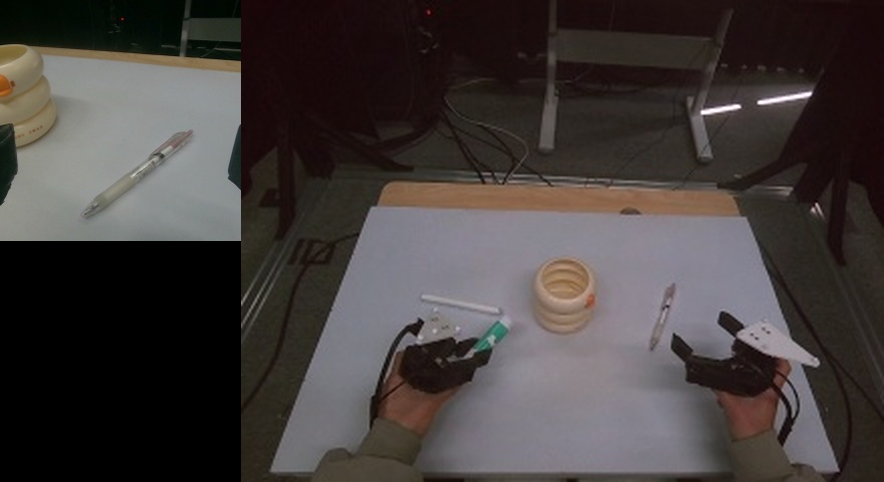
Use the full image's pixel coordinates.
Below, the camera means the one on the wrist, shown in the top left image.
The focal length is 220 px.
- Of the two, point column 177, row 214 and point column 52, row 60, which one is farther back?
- point column 52, row 60
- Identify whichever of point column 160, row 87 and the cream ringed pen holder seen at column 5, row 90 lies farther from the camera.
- point column 160, row 87
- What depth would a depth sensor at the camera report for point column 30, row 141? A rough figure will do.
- 25cm
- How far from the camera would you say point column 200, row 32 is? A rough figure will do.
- 160cm
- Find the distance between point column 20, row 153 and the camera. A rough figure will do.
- 25cm
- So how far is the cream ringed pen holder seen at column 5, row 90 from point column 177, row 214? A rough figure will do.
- 19cm
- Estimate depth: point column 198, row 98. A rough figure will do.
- 32cm
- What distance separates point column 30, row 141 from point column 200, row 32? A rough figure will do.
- 164cm
